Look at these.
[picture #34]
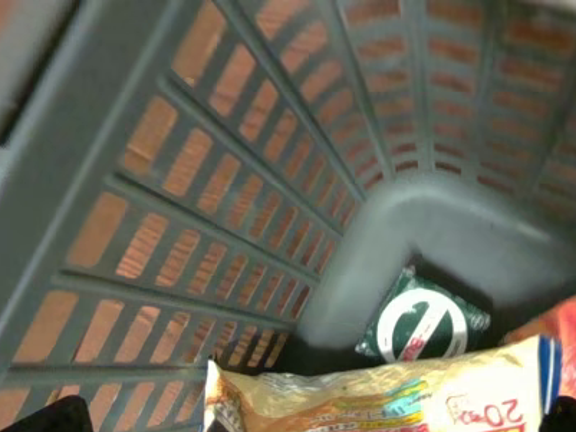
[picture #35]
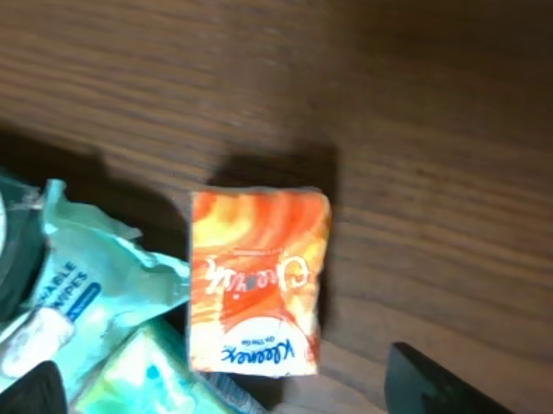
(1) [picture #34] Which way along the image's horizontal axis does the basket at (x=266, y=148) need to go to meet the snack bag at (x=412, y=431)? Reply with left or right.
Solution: right
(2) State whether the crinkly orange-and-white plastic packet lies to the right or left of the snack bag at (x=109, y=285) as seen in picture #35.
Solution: right
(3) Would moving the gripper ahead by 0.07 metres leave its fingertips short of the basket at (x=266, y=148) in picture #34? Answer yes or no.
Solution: Yes
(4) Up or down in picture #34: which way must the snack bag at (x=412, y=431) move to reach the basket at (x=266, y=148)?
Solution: up
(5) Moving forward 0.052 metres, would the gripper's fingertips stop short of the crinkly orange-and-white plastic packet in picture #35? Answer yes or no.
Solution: Yes
